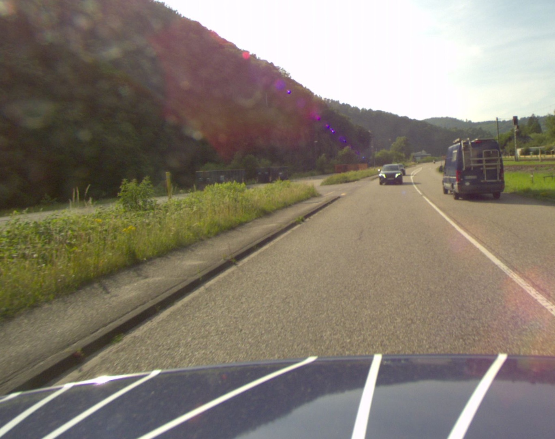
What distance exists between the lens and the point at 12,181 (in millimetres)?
81307

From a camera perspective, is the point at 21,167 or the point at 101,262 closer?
the point at 101,262

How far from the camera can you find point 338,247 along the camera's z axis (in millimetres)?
7808

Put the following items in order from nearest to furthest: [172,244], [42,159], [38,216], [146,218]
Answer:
1. [172,244]
2. [146,218]
3. [38,216]
4. [42,159]

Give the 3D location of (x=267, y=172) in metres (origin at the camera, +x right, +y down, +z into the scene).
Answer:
(-0.93, -7.77, 63.12)

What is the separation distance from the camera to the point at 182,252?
7912mm

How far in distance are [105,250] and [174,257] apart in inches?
52.5

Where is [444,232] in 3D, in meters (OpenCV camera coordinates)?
(4.06, 0.38, 8.36)

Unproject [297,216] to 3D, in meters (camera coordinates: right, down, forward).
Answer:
(0.79, -0.12, 12.60)

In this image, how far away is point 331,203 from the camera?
1637cm

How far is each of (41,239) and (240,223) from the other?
14.9 ft

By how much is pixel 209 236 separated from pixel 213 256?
5.22 feet

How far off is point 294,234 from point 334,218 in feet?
9.01

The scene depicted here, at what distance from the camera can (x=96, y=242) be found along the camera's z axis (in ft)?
24.2

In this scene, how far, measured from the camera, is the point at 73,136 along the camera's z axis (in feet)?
304

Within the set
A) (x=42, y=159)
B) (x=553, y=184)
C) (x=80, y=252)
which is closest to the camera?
(x=80, y=252)

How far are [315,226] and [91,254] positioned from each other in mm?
5622

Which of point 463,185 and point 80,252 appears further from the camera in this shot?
point 463,185

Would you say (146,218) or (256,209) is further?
(256,209)

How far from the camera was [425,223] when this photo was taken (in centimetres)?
972

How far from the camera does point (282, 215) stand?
43.0ft

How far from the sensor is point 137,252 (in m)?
7.28

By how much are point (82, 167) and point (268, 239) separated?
92.9 m
